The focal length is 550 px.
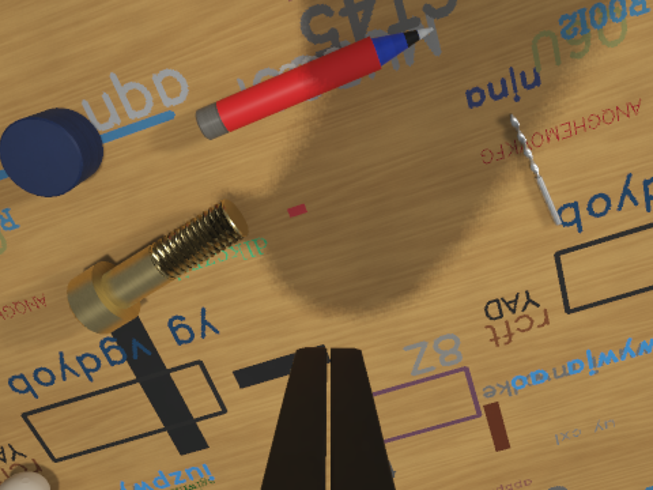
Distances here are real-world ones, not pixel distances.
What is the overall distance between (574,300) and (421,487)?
14.5 centimetres

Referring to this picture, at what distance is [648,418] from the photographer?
312 mm

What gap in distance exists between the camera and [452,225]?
10.46 inches

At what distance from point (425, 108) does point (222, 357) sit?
16.3cm

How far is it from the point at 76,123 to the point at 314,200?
108 mm

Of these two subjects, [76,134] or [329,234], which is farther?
[329,234]

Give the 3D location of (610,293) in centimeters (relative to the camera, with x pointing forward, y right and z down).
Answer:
(28.1, 14.5, 2.5)

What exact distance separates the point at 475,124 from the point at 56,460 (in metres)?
0.293

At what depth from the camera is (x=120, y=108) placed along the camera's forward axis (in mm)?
243

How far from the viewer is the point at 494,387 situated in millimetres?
302

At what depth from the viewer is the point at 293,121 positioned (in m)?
0.246

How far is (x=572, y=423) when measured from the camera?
0.313 m

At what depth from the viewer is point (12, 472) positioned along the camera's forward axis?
1.055ft

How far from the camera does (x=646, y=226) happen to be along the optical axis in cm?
26.7

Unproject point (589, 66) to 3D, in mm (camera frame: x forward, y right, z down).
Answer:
(238, 114, -78)
